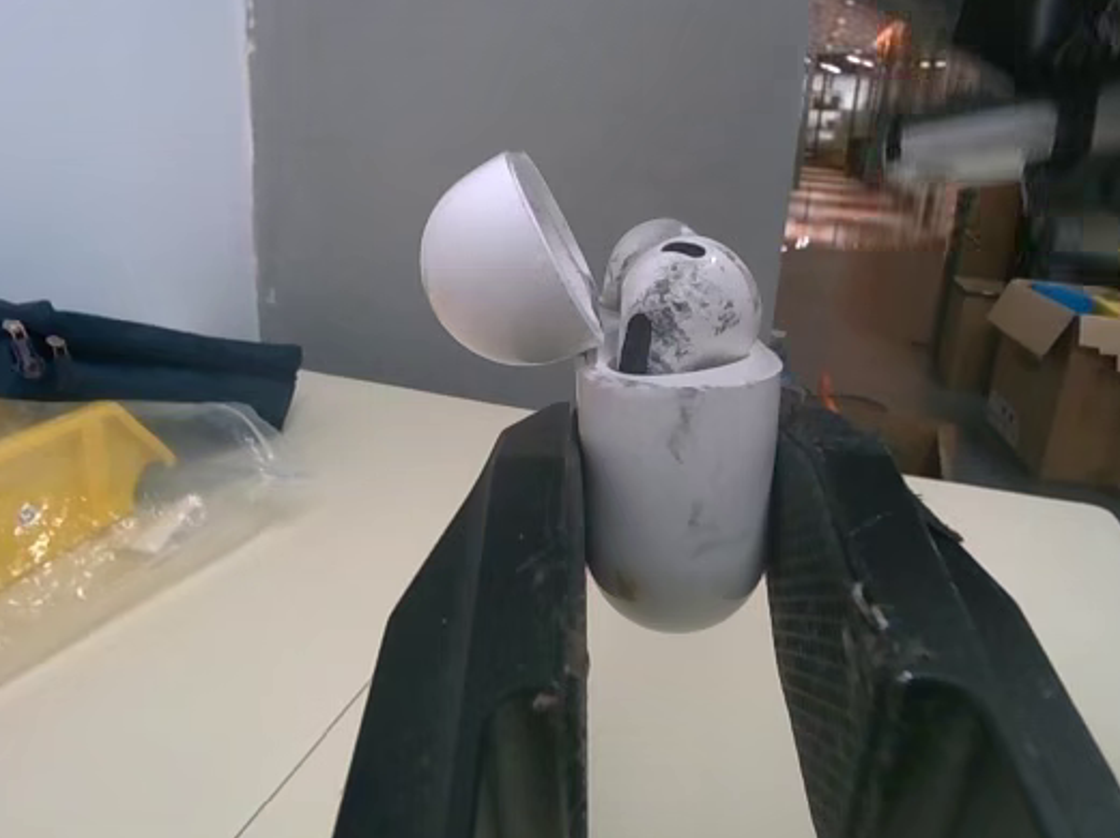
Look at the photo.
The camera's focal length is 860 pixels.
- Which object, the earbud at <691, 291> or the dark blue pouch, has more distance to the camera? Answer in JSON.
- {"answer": "dark blue pouch"}
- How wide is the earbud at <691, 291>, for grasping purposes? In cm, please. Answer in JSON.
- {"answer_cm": 1.3}
